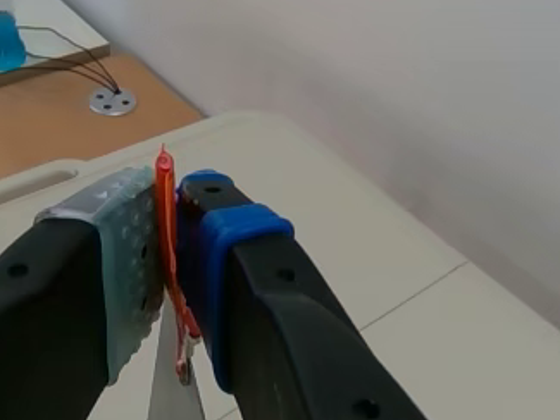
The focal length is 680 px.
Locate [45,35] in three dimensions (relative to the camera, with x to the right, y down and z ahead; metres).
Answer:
(-0.409, -0.305, 1.140)

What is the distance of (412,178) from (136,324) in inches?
26.83

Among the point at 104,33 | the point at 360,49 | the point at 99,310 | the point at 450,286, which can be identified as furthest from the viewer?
the point at 104,33

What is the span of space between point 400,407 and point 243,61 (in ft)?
2.901

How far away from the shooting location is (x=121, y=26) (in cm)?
114.5

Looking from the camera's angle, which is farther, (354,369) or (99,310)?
(99,310)

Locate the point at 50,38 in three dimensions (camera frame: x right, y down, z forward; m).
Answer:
(-0.397, -0.297, 1.133)

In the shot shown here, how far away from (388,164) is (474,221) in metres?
0.122

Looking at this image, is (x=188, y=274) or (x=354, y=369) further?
(x=188, y=274)

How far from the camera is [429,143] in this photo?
28.98 inches

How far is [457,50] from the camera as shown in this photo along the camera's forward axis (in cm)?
66.3

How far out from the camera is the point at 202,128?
66.1cm

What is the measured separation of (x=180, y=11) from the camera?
3.252 feet

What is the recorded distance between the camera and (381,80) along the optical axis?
0.751 m

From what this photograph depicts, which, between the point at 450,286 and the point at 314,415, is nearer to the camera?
the point at 314,415

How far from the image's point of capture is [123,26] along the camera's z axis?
3.739ft

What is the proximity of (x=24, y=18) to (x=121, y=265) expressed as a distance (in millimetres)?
1199

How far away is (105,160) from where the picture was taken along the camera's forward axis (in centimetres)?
60.5

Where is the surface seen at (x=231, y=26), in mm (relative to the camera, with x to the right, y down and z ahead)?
(-66, -251, 911)

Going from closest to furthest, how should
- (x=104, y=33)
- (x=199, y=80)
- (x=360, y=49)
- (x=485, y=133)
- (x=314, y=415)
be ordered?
1. (x=314, y=415)
2. (x=485, y=133)
3. (x=360, y=49)
4. (x=199, y=80)
5. (x=104, y=33)

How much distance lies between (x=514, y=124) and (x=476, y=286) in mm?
181

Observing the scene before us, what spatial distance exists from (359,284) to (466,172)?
0.237 metres

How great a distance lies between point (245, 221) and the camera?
10.3 cm
